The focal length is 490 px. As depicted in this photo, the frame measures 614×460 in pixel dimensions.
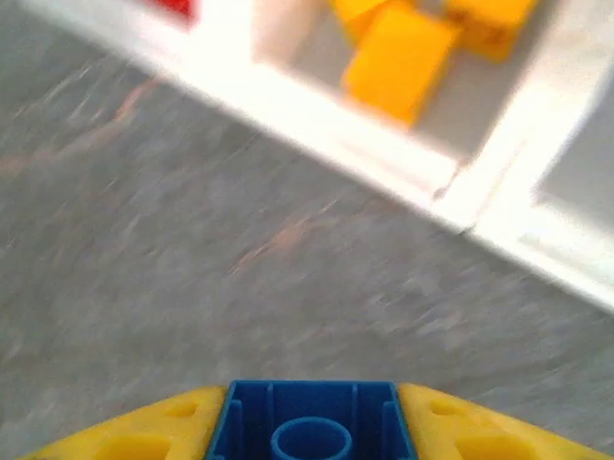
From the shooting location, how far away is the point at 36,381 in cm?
25.0

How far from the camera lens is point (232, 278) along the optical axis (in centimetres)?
23.5

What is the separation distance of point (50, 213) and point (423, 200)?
0.20m

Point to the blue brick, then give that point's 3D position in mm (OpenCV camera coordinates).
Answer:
(309, 449), at (0, 40, 89)

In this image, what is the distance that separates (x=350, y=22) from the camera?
0.20 metres

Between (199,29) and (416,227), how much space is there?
0.12 metres

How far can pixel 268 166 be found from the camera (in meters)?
0.24

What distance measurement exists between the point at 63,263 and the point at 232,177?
0.10 meters

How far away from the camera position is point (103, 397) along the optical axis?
242 mm

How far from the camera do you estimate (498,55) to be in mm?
212

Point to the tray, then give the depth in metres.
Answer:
(334,119), 0.190 metres

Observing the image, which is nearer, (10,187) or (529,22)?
(529,22)

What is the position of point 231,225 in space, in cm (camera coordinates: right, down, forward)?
(-3.7, -0.2, 23.9)

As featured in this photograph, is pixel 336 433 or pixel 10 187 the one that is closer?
pixel 336 433

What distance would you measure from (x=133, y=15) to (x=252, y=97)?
6.8cm

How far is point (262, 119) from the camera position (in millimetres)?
208

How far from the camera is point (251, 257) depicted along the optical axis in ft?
0.77

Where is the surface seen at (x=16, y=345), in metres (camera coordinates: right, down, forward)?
(-0.153, 0.061, 0.255)

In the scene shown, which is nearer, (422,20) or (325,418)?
(325,418)
